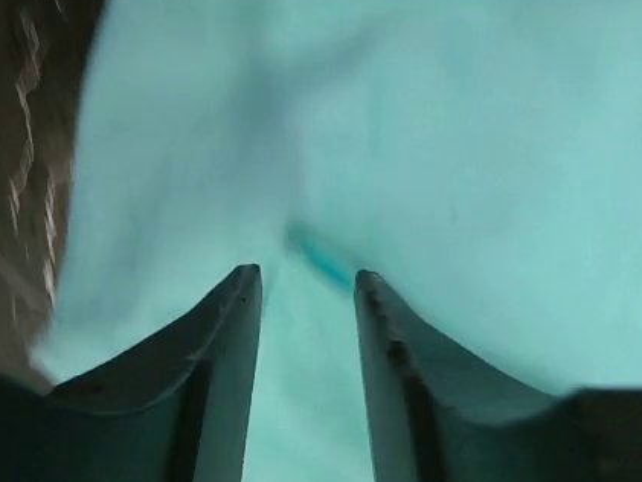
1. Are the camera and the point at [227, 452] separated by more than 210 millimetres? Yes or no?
no
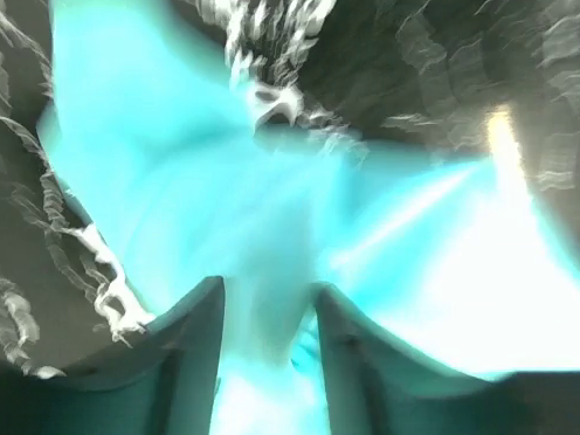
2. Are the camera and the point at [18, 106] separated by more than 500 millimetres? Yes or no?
no
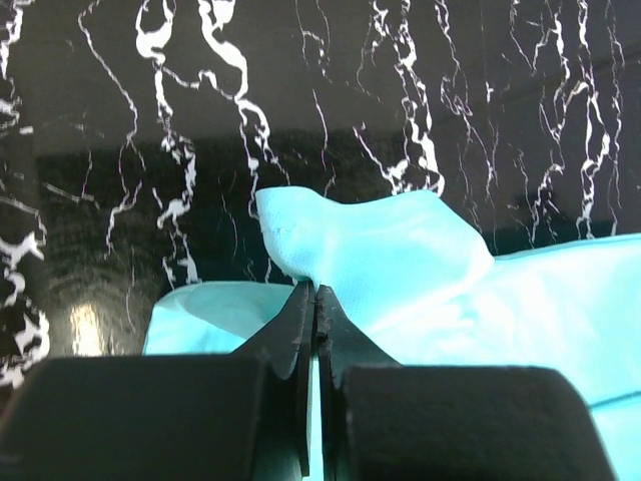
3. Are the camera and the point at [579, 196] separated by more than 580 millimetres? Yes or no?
no
